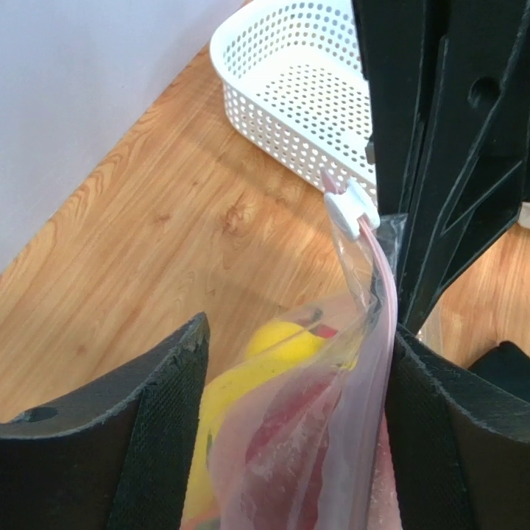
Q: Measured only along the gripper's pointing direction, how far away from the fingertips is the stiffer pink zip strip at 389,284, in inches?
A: About 0.2 inches.
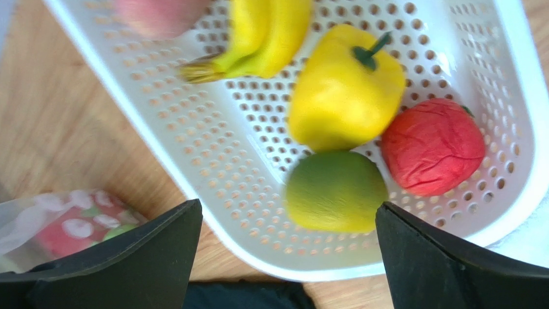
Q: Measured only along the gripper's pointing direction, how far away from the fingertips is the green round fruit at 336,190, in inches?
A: About 1.7 inches.
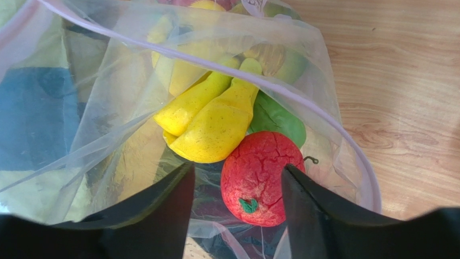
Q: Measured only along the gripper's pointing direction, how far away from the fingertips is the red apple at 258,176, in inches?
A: About 0.7 inches.
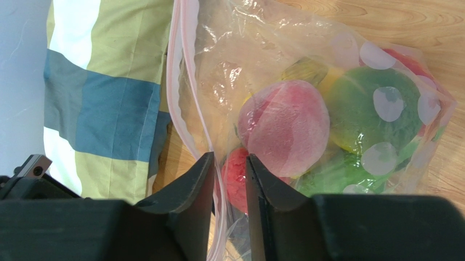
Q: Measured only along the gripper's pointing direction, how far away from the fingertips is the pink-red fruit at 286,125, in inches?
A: About 0.9 inches.
